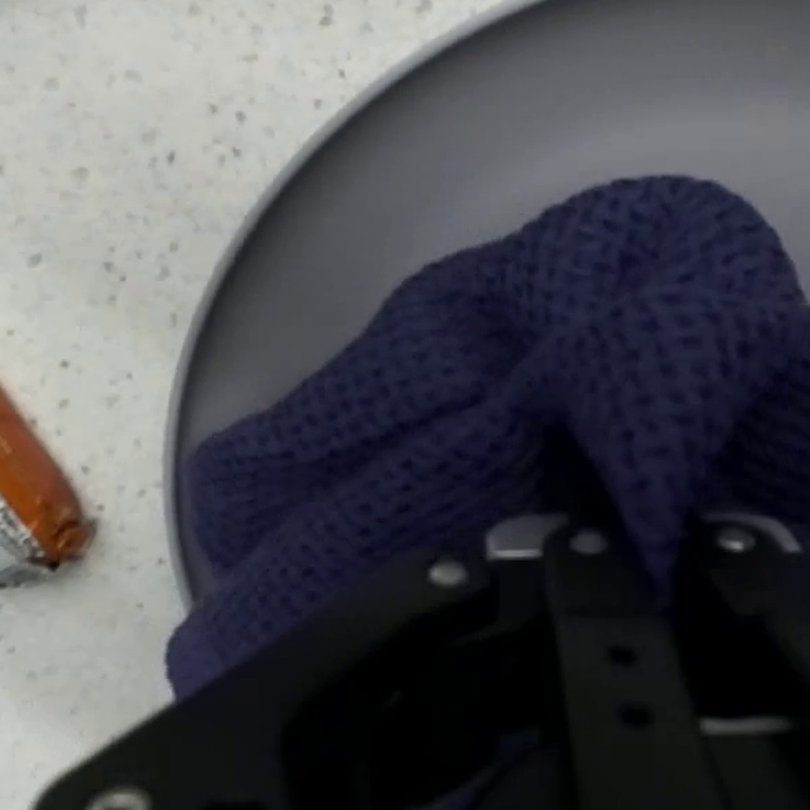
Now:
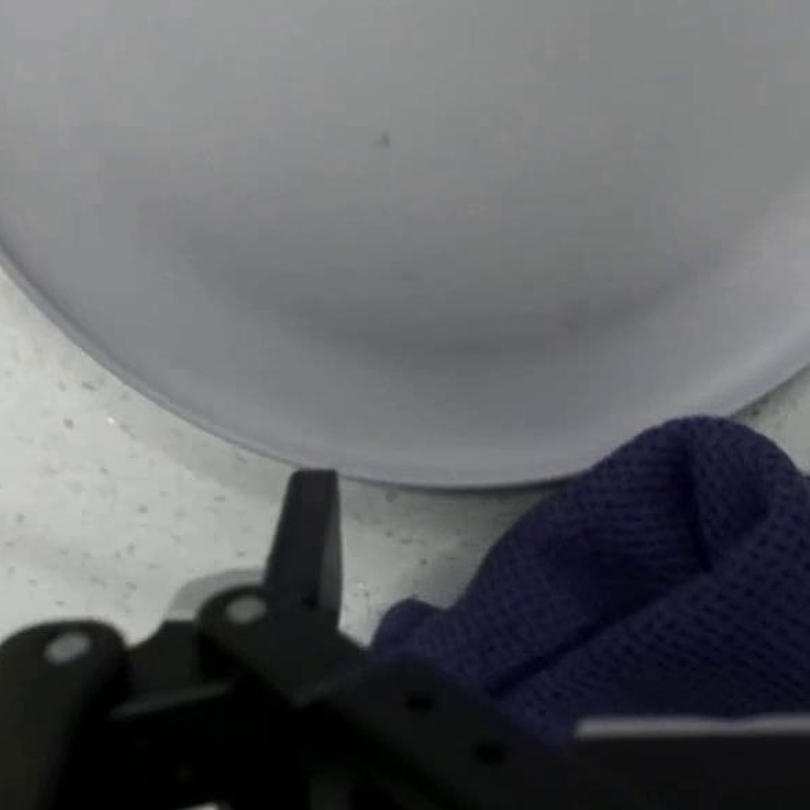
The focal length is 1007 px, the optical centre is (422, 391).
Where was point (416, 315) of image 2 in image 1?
hidden
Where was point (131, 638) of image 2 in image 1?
out of view
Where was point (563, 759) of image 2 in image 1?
on the gripper
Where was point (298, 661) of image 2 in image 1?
on the gripper
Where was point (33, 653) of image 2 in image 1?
on the gripper
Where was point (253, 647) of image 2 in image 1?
on the gripper
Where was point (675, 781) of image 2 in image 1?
on the gripper
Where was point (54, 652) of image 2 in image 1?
on the gripper
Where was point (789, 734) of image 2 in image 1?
on the gripper
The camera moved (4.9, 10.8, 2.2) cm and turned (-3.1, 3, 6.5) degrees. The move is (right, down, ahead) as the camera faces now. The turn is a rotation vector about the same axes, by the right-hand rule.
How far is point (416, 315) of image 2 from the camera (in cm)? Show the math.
Match in image 1: hidden, so can't triangulate
Depth by eye: about 27.5 cm
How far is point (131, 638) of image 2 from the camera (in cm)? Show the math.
Match in image 1: out of view, so can't triangulate
Depth by eye: about 32.7 cm
